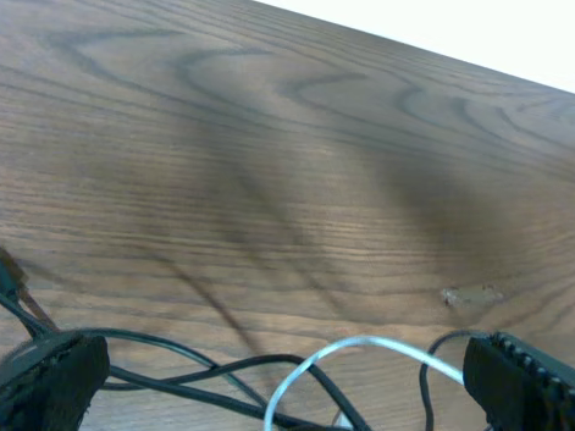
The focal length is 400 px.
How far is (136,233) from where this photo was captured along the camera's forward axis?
0.291m

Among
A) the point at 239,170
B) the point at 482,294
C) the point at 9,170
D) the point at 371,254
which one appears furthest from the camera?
the point at 482,294

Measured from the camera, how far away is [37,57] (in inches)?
11.95

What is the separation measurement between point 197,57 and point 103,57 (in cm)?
7.9

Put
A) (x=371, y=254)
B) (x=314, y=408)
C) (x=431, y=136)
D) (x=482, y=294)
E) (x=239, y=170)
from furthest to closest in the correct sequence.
1. (x=431, y=136)
2. (x=482, y=294)
3. (x=371, y=254)
4. (x=239, y=170)
5. (x=314, y=408)

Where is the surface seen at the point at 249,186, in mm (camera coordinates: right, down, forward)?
(-32, -25, 340)

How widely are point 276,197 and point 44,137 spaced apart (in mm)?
182

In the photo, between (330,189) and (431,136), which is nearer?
(330,189)

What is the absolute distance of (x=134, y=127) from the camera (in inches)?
12.47

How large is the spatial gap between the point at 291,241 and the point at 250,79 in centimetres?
15.9

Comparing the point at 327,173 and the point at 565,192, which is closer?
the point at 327,173

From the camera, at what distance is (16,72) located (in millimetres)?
294

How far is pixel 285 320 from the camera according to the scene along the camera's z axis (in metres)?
0.314

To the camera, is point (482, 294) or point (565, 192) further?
point (565, 192)

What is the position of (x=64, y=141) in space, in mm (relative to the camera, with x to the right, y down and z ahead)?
(-165, -55, 292)

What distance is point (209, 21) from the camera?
37.8 centimetres

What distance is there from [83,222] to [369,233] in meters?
0.240

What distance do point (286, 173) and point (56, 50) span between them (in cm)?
20.9

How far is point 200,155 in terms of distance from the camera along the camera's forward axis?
331 mm

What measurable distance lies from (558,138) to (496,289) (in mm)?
284

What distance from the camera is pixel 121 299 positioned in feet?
0.899

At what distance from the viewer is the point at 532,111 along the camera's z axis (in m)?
0.548

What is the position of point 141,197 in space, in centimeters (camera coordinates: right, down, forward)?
(-11.1, -1.4, 30.1)
